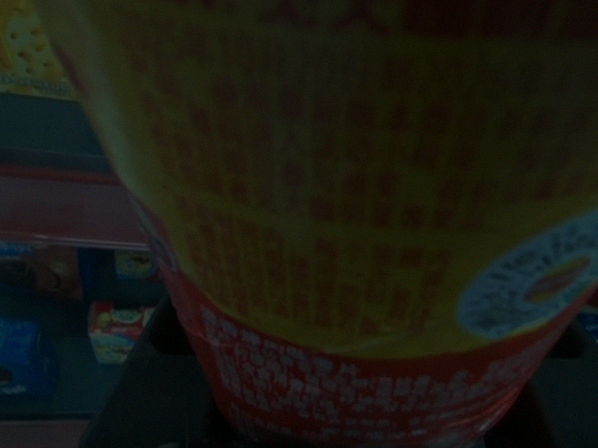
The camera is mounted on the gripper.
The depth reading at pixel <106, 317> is 50.1 cm.
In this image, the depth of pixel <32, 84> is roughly 24.5 cm.
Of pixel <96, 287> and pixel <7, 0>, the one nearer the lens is pixel <7, 0>.
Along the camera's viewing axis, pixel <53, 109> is 24.6 cm out.
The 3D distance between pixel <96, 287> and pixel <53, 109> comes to 40.2 cm.
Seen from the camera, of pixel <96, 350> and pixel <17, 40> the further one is pixel <96, 350>.
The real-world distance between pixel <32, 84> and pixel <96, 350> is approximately 35.4 cm.
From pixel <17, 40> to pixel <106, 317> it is 33.4 cm.
